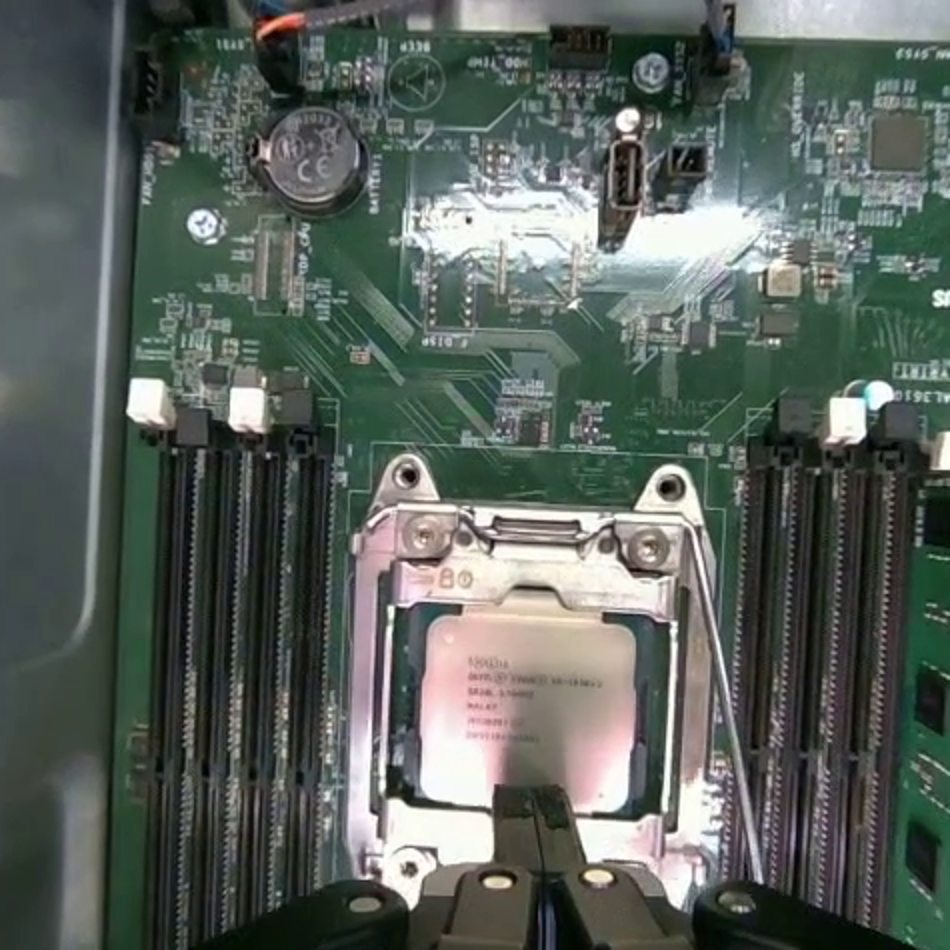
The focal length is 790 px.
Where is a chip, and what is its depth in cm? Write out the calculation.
Location: (897, 139)
Opposite edges: (899, 115), (899, 171)
Size in pixels = 171 - 115 = 56 px
Real size ~ 1.2 cm
Depth = focal length * real size / size in pixels = 790 * 1.2 / 56 = 16.9 cm
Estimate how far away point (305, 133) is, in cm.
16.4
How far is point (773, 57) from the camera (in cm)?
16.6
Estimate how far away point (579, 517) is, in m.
0.163
